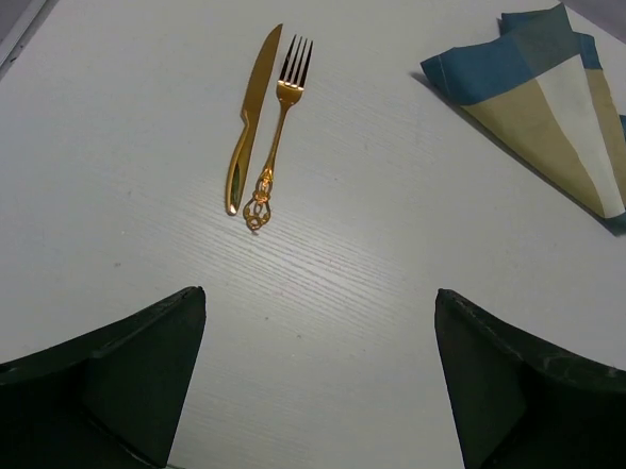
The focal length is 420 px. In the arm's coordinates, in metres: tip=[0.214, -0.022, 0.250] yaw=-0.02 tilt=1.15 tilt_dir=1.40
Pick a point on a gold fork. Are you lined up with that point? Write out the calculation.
Gold fork: at (294, 71)
Spot straight below the gripper: (239, 331)
Gap right in the picture ≈ 0.039 m
Gap up in the picture ≈ 0.268 m
Picture right, in the arm's axes = (cos(yaw), sin(yaw)) = (cos(-0.02), sin(-0.02)) = (1.000, -0.020)
Picture up, in the arm's axes = (-sin(yaw), cos(yaw)) = (0.020, 1.000)
Move = gap right · picture right + gap up · picture up = 0.039 · (1.000, -0.020) + 0.268 · (0.020, 1.000) = (0.044, 0.267) m
New position = tip + move = (0.214, -0.022) + (0.044, 0.267) = (0.258, 0.245) m
Distance to move = √(0.044² + 0.267²) = 0.271 m
Lined up (within 0.02 m)? 0.271 ≥ 0.02, so no
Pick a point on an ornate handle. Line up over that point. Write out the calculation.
Ornate handle: at (257, 210)
Spot straight below the gripper: (239, 331)
Gap right in the picture ≈ 0.009 m
Gap up in the picture ≈ 0.114 m
Picture right, in the arm's axes = (cos(yaw), sin(yaw)) = (cos(-0.02), sin(-0.02)) = (1.000, -0.020)
Picture up, in the arm's axes = (-sin(yaw), cos(yaw)) = (0.020, 1.000)
Move = gap right · picture right + gap up · picture up = 0.009 · (1.000, -0.020) + 0.114 · (0.020, 1.000) = (0.011, 0.114) m
New position = tip + move = (0.214, -0.022) + (0.011, 0.114) = (0.225, 0.092) m
Distance to move = √(0.011² + 0.114²) = 0.115 m
Lined up before moving (within 0.02 m)? 0.115 ≥ 0.02, so no
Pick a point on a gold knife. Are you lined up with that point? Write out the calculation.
Gold knife: at (263, 65)
Spot straight below the gripper: (239, 331)
Gap right in the picture ≈ 0.007 m
Gap up in the picture ≈ 0.269 m
Picture right, in the arm's axes = (cos(yaw), sin(yaw)) = (cos(-0.02), sin(-0.02)) = (1.000, -0.020)
Picture up, in the arm's axes = (-sin(yaw), cos(yaw)) = (0.020, 1.000)
Move = gap right · picture right + gap up · picture up = 0.007 · (1.000, -0.020) + 0.269 · (0.020, 1.000) = (0.012, 0.269) m
New position = tip + move = (0.214, -0.022) + (0.012, 0.269) = (0.226, 0.247) m
Distance to move = √(0.012² + 0.269²) = 0.269 m
Lined up (within 0.02 m)? 0.269 ≥ 0.02, so no
